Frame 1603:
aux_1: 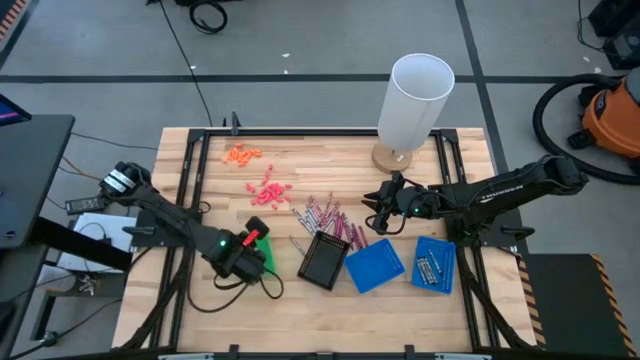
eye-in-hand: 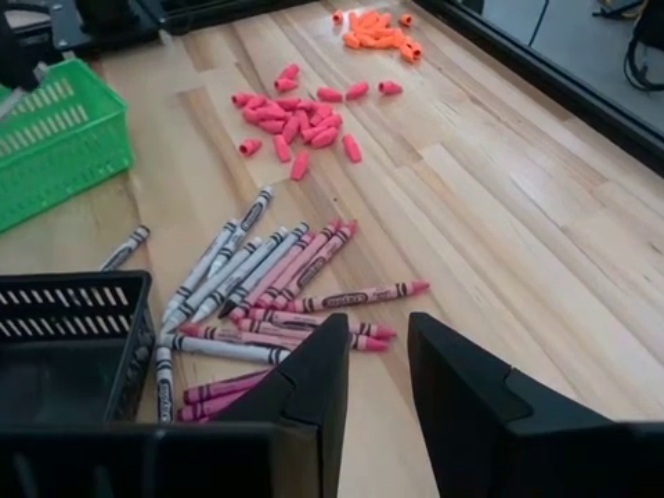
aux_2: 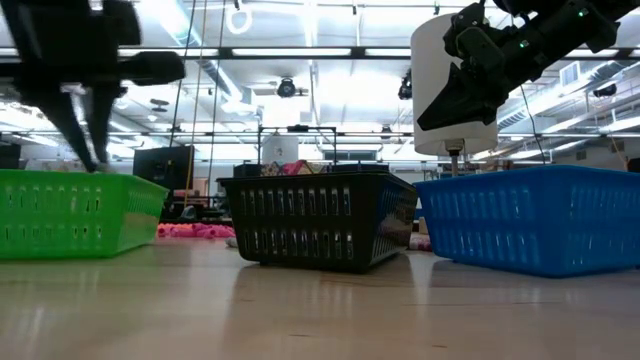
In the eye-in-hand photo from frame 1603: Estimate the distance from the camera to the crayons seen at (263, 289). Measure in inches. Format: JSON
{"result_in": 11.7}

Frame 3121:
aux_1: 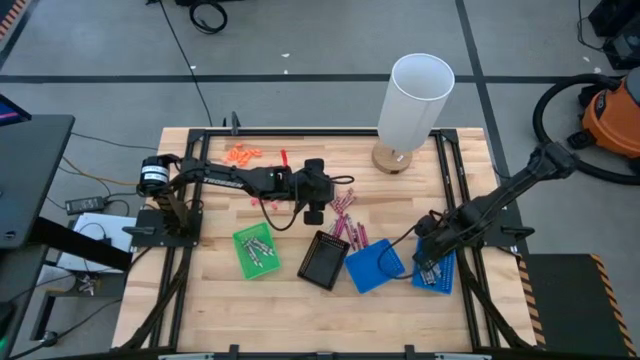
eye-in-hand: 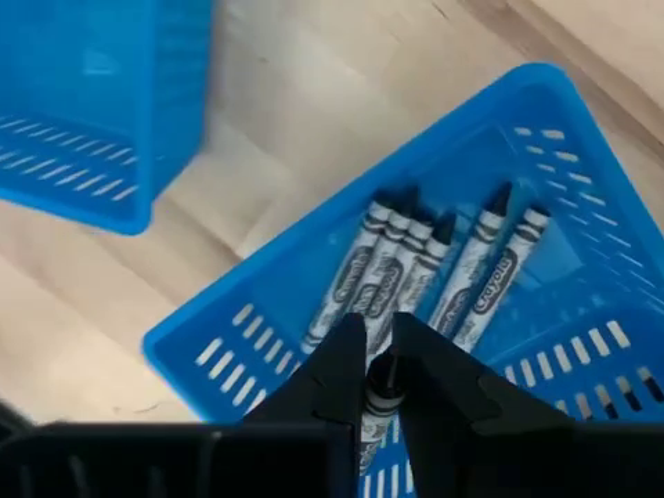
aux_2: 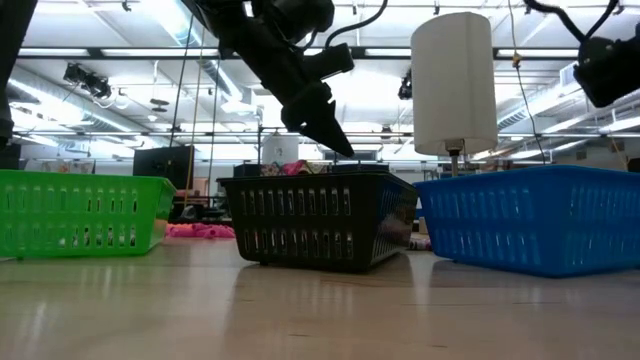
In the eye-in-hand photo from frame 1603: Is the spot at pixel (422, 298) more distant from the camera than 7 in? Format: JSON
{"result": true}

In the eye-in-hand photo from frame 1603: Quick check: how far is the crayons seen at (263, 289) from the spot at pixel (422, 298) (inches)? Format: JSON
{"result_in": 4.1}

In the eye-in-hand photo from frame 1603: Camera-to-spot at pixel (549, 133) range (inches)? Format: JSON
{"result_in": 15.5}

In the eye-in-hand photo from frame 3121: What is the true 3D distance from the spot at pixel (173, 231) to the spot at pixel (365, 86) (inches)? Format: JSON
{"result_in": 4.2}

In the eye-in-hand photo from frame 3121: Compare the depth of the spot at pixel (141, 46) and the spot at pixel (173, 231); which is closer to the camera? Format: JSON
{"result": "spot at pixel (141, 46)"}

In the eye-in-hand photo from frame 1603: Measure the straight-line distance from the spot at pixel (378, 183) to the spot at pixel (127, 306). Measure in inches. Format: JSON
{"result_in": 8.1}

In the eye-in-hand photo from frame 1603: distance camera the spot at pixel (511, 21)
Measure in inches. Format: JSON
{"result_in": 87.6}

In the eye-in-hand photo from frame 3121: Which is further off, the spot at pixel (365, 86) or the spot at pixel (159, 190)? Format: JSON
{"result": "spot at pixel (365, 86)"}

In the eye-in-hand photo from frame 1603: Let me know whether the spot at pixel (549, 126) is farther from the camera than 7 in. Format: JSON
{"result": true}

